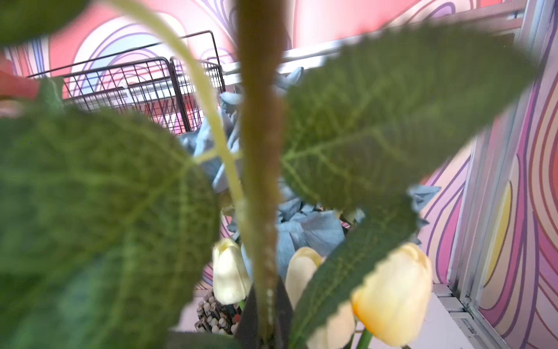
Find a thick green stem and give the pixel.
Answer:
(261, 180)

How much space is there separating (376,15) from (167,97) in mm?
368

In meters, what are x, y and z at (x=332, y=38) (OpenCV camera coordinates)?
(0.106, -0.213, 0.327)

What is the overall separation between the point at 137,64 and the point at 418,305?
50.5 centimetres

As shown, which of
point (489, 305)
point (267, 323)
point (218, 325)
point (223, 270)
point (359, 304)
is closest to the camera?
point (267, 323)

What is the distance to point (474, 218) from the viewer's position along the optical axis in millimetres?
374

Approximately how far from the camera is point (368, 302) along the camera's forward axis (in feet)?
0.302

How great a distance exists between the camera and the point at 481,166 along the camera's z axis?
13.51 inches

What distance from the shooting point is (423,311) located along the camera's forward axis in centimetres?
8.6

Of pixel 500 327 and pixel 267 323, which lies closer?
pixel 267 323

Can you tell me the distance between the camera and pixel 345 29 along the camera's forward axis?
1.051ft

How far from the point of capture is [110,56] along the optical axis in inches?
15.01

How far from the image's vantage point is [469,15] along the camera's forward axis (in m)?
0.268

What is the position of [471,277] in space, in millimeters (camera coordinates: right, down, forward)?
(418, 198, 403)

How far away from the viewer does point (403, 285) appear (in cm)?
8.4

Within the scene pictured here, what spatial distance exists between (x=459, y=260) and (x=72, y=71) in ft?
2.887

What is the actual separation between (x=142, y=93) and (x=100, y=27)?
6.30 inches

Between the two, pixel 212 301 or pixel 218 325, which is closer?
pixel 218 325
